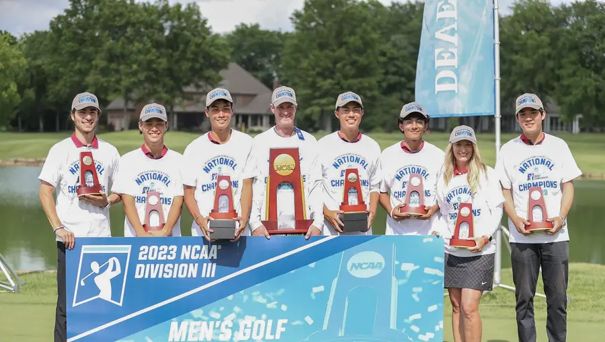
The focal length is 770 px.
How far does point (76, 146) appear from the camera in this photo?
5.57m

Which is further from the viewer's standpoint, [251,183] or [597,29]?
[597,29]

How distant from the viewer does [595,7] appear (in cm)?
6519

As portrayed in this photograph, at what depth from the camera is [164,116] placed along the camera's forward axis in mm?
5695

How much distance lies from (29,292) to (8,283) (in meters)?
0.58

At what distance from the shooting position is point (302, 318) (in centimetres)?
534

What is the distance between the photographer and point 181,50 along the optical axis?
69.6m

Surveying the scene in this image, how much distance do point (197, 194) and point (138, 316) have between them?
3.22 ft

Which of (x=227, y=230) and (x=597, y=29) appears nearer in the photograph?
(x=227, y=230)

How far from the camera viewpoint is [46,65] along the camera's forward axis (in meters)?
74.6

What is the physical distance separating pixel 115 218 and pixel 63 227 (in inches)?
614

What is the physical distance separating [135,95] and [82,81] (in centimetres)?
523

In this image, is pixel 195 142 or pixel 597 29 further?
pixel 597 29

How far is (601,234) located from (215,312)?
1595 cm

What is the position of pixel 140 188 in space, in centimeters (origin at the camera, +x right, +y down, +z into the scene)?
(-118, 13, 558)

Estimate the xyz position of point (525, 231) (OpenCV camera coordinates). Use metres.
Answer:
(1.62, 0.44, 5.59)

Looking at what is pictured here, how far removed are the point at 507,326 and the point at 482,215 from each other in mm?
2306

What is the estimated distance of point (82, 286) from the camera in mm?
5285

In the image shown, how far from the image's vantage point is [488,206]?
5441 mm

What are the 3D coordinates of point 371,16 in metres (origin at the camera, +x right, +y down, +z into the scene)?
(6.87, -15.37, 76.50)

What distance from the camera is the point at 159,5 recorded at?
236 ft
